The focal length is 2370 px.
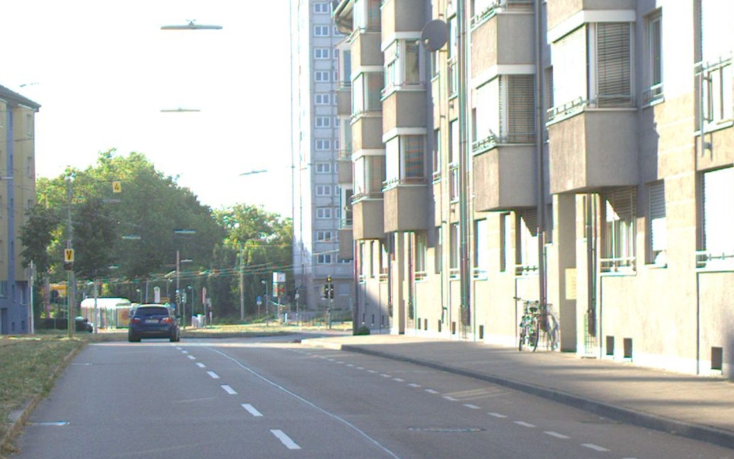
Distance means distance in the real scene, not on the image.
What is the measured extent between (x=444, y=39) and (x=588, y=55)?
70.0 ft

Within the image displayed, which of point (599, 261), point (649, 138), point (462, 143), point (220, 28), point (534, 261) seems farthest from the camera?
point (462, 143)

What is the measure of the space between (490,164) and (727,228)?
23990 millimetres

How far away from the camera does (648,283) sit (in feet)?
134

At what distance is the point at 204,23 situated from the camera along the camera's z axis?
196ft

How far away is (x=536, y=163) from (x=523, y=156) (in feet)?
1.03

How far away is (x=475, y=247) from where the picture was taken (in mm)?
63531

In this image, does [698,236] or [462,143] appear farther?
[462,143]

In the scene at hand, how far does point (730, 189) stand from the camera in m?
35.2

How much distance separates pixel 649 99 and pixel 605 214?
514 centimetres

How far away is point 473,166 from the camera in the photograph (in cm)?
6324

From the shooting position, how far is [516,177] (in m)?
49.7

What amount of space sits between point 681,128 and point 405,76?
41.1m

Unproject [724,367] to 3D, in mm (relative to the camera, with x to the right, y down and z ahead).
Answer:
(5275, 2016, 35253)

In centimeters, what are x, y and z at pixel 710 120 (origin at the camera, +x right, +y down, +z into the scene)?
(516, -163, 3600)

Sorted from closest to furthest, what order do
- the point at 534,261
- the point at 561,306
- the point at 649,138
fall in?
the point at 649,138
the point at 561,306
the point at 534,261

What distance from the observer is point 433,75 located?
6832 cm

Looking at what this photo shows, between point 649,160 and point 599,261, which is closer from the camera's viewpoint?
point 649,160

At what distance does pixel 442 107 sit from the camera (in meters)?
68.2

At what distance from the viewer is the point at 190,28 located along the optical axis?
59.6 m

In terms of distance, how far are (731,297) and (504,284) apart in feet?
74.4

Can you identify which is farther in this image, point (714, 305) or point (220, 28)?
point (220, 28)

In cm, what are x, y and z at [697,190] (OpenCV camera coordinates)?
(510, -60, 3691)
